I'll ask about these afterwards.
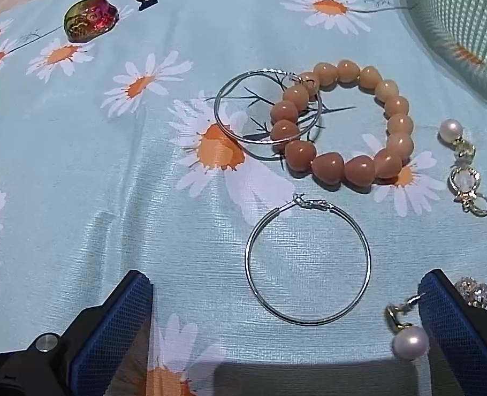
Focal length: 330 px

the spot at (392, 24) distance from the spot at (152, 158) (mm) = 173
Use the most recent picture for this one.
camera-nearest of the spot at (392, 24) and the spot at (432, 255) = spot at (432, 255)
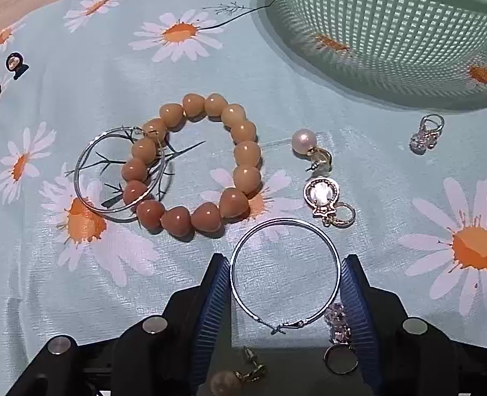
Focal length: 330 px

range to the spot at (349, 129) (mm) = 154
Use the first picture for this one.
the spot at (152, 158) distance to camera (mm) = 137
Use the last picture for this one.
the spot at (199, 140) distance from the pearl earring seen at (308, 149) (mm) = 52
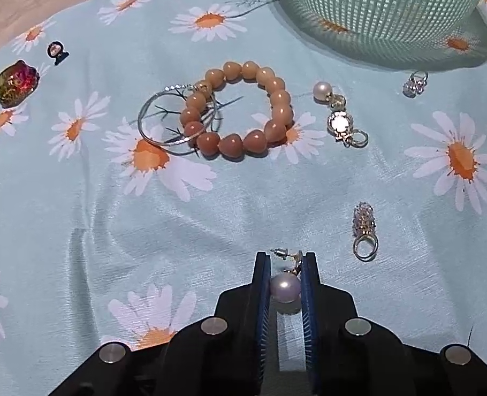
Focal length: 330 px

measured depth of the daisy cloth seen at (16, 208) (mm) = 175
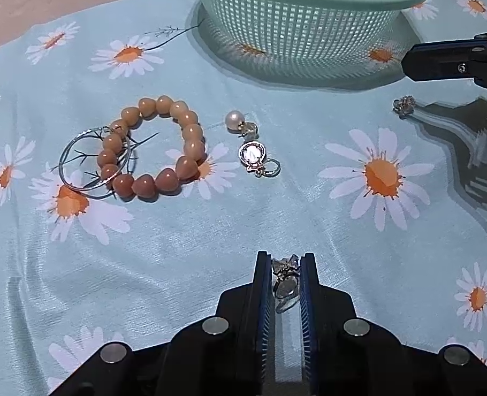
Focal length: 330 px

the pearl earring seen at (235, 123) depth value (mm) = 191
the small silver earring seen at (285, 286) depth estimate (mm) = 147
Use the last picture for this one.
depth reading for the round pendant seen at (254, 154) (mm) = 183
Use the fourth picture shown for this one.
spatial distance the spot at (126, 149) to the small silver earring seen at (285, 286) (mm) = 121
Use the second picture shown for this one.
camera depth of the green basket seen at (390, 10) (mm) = 120
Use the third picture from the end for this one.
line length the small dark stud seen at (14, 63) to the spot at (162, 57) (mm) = 136
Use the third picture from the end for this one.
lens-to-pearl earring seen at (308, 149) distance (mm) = 147
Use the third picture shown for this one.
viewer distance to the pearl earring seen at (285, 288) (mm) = 114
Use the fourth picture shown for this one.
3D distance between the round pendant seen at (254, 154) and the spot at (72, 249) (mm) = 112
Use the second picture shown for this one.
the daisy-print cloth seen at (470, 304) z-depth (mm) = 109
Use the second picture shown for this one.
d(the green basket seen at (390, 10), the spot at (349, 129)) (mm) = 62
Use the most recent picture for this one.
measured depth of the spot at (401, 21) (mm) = 267
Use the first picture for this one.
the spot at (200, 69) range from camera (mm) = 164
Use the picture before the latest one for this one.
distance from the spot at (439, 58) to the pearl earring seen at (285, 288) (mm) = 208
